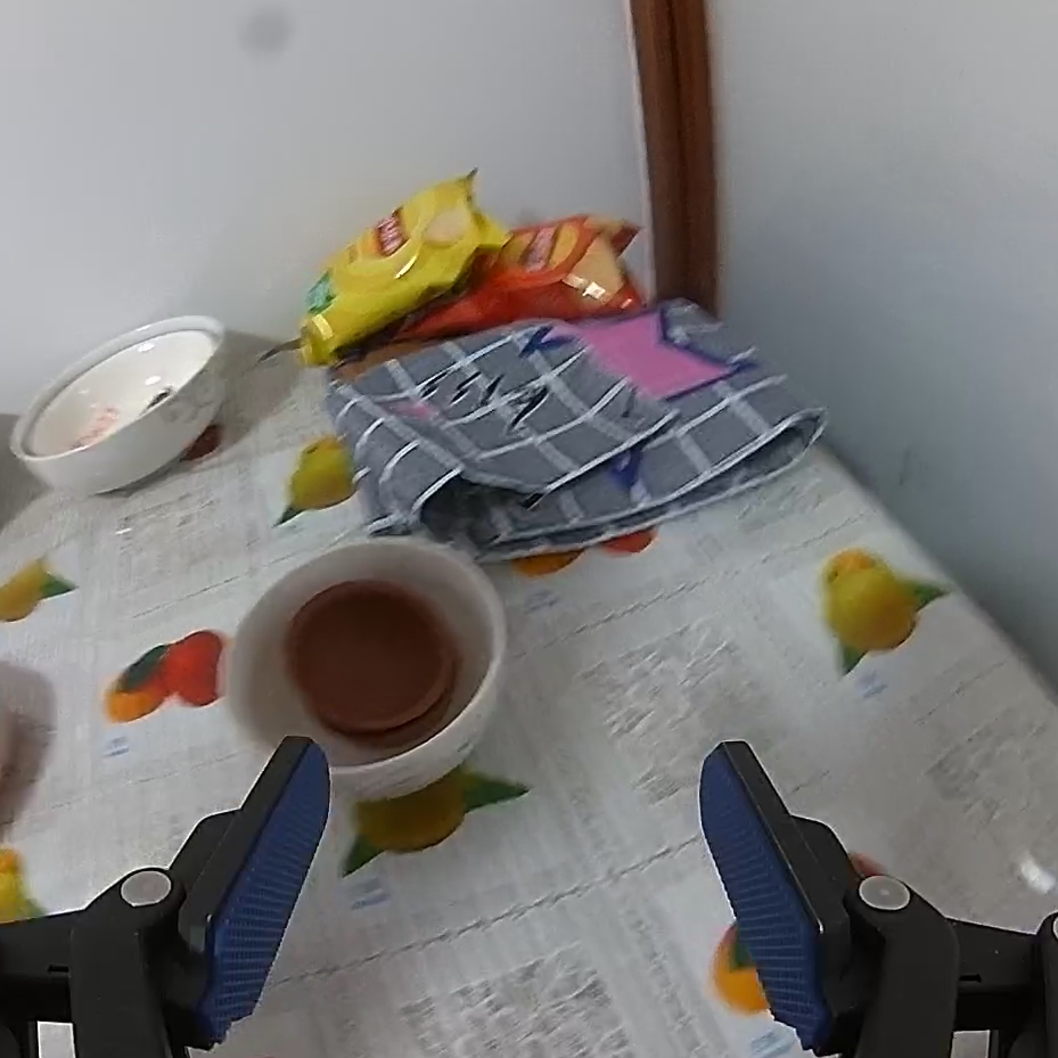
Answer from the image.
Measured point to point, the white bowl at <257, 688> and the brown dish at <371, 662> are 5.3 cm apart.
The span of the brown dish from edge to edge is 7.5 cm.
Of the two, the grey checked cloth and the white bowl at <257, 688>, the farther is the grey checked cloth.
